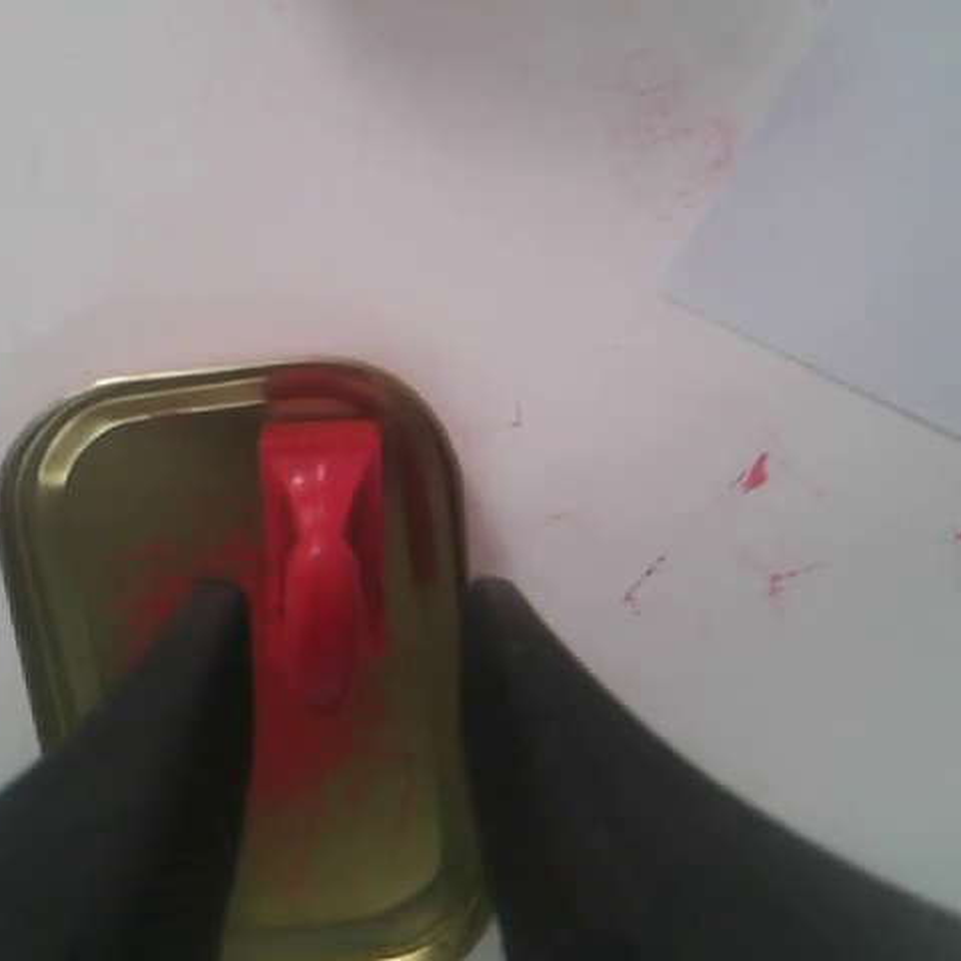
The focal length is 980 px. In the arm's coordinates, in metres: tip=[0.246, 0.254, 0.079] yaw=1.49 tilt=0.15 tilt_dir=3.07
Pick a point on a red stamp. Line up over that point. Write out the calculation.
Red stamp: at (313, 539)
Spot straight below the gripper: (343, 595)
Offset right in the picture ≈ -0.005 m
Offset up in the picture ≈ 0.008 m
Picture right, in the arm's axes = (cos(yaw), sin(yaw)) = (cos(1.49), sin(1.49)) = (0.081, 0.997)
Picture up, in the arm's axes = (-sin(yaw), cos(yaw)) = (-0.997, 0.081)
Move = offset right · picture right + offset up · picture up = -0.005 · (0.081, 0.997) + 0.008 · (-0.997, 0.081) = (-0.008, -0.004) m
Goal = tip + move = (0.246, 0.254) + (-0.008, -0.004) = (0.238, 0.250) m
Distance to move = √((-0.008)² + (-0.004)²) = 0.009 m
Already lined up (within 0.02 m)? 0.009 < 0.02, so yes
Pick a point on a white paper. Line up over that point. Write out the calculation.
White paper: at (895, 241)
Spot straight below the gripper: (343, 595)
Offset right in the picture ≈ 0.103 m
Offset up in the picture ≈ 0.056 m
Picture right, in the arm's axes = (cos(yaw), sin(yaw)) = (cos(1.49), sin(1.49)) = (0.081, 0.997)
Picture up, in the arm's axes = (-sin(yaw), cos(yaw)) = (-0.997, 0.081)
Move = offset right · picture right + offset up · picture up = 0.103 · (0.081, 0.997) + 0.056 · (-0.997, 0.081) = (-0.047, 0.107) m
Goal = tip + move = (0.246, 0.254) + (-0.047, 0.107) = (0.199, 0.361) m
Distance to move = √((-0.047)² + 0.107²) = 0.117 m
Already lined up (within 0.02 m)? 0.117 ≥ 0.02, so no
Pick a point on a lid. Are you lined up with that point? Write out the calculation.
Lid: at (31, 523)
Spot straight below the gripper: (343, 595)
Offset right in the picture ≈ -0.059 m
Offset up in the picture ≈ -0.001 m
Picture right, in the arm's axes = (cos(yaw), sin(yaw)) = (cos(1.49), sin(1.49)) = (0.081, 0.997)
Picture up, in the arm's axes = (-sin(yaw), cos(yaw)) = (-0.997, 0.081)
Move = offset right · picture right + offset up · picture up = -0.059 · (0.081, 0.997) + (-0.001) · (-0.997, 0.081) = (-0.004, -0.059) m
Goal = tip + move = (0.246, 0.254) + (-0.004, -0.059) = (0.242, 0.195) m
Distance to move = √((-0.004)² + (-0.059)²) = 0.059 m
Lined up (within 0.02 m)? 0.059 ≥ 0.02, so no
